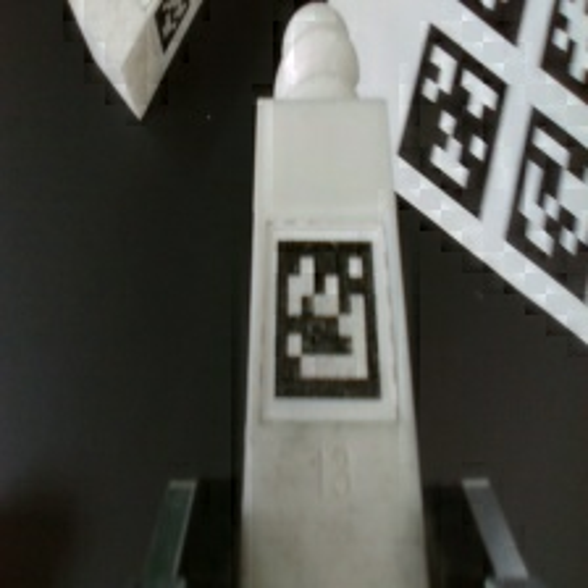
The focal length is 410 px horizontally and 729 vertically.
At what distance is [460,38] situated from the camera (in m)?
0.225

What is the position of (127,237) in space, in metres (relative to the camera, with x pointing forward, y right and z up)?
(0.199, -0.082, 0.014)

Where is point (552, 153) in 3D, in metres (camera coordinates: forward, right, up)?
(0.222, 0.136, 0.041)

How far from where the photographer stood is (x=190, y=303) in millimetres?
198

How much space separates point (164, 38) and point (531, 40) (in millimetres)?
194

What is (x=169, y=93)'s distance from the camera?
0.208 meters

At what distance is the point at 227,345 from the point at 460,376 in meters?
0.114

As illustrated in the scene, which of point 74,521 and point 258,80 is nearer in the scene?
point 74,521

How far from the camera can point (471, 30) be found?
0.741 ft

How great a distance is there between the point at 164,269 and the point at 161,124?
0.041 m

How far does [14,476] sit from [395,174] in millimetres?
195

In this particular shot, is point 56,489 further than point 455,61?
No

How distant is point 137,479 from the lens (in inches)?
7.39

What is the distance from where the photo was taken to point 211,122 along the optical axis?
0.209m

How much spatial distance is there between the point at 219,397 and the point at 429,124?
0.436 feet

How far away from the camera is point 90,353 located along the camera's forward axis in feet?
0.630

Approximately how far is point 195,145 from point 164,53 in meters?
0.028

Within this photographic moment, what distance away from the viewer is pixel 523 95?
0.224 metres

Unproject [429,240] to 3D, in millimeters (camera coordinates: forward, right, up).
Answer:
(211, 67, 14)

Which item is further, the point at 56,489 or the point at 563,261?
the point at 563,261

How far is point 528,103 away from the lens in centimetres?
22.4
